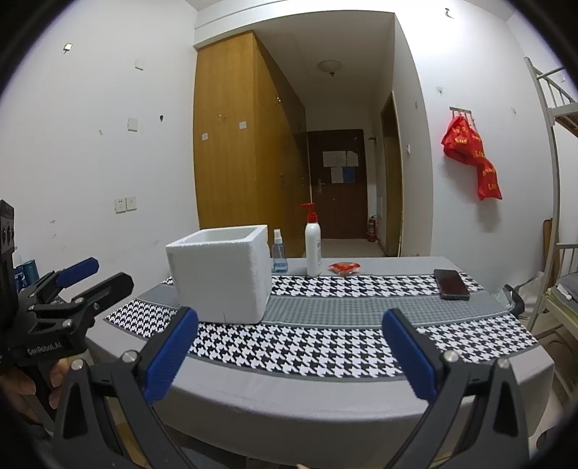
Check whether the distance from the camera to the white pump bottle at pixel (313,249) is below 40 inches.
Yep.
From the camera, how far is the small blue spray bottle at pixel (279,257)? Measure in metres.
About 0.652 metres.
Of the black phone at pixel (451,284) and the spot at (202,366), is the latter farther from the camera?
Nope.
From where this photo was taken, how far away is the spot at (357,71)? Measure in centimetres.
About 216.5 centimetres.
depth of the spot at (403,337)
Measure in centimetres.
About 8.3 centimetres.
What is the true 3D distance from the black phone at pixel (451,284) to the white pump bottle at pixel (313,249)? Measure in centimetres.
About 38.0 centimetres.
